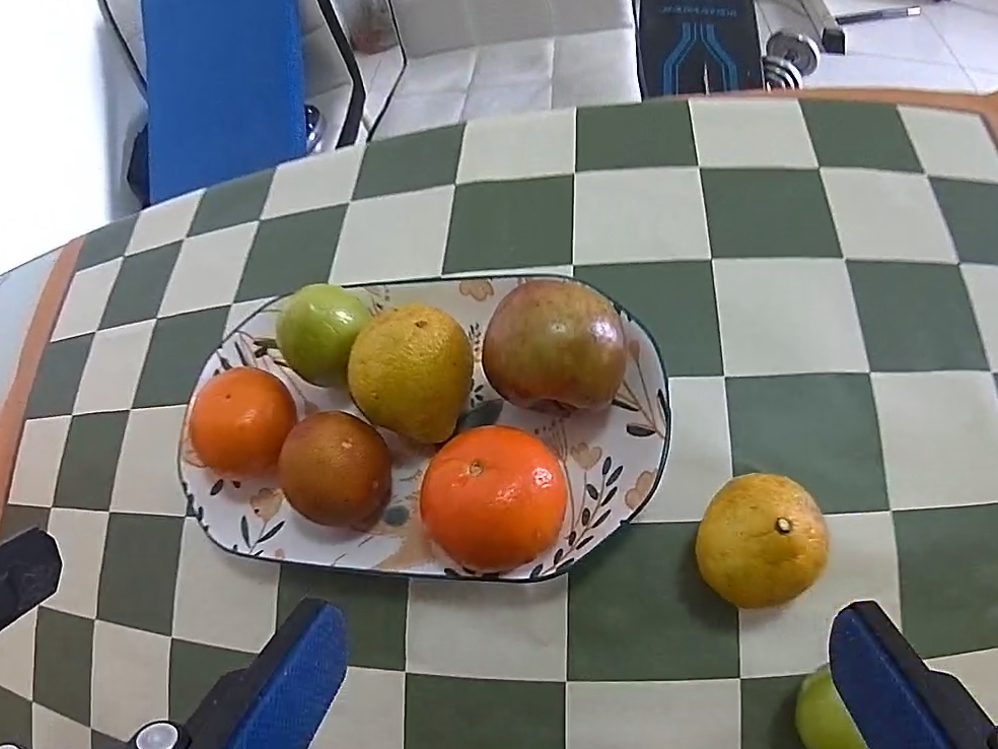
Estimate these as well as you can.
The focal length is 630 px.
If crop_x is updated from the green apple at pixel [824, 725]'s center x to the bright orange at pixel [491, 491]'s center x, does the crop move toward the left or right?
left

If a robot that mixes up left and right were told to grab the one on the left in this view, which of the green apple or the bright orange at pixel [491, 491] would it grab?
the green apple

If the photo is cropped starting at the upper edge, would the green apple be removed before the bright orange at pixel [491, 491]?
no

